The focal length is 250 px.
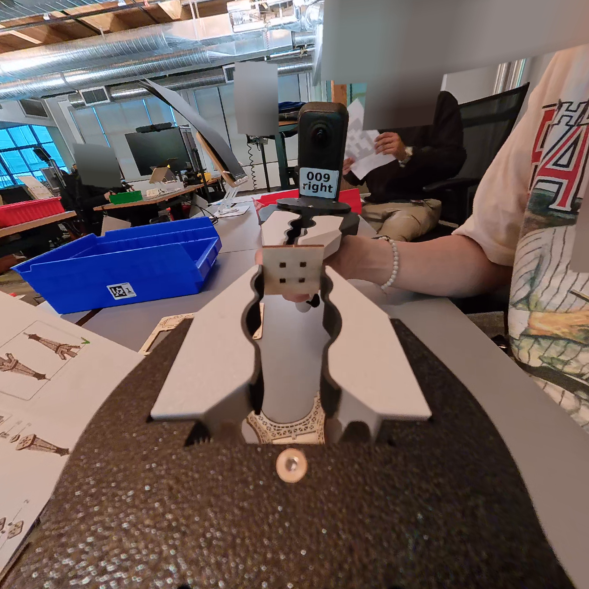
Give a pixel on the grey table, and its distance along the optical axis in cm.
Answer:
(446, 344), 27.8 cm

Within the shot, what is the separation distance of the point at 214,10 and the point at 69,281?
21.078 feet

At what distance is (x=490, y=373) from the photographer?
0.238 meters

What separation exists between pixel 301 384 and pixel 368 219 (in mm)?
1066

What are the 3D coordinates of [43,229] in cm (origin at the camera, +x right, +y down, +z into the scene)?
(-167.9, -43.4, 165.8)

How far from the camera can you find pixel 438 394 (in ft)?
0.224

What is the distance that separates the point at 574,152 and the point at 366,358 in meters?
0.300

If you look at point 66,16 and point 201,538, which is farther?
point 66,16

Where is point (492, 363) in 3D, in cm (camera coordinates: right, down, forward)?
(19.5, 6.9, 24.8)

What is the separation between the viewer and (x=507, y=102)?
91.1cm

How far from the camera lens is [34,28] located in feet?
13.813

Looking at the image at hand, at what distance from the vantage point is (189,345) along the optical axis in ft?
0.272

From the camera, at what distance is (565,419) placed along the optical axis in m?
0.194

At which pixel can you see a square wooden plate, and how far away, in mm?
(294, 256), 130 mm

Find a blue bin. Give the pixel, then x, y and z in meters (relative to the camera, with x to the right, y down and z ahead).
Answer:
[125,264], at (-0.286, -0.050, 0.419)

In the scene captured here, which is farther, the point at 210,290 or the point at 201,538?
the point at 210,290

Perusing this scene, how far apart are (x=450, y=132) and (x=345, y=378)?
125.4cm

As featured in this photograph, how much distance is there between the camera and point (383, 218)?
1.044 m

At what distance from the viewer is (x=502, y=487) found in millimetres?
51
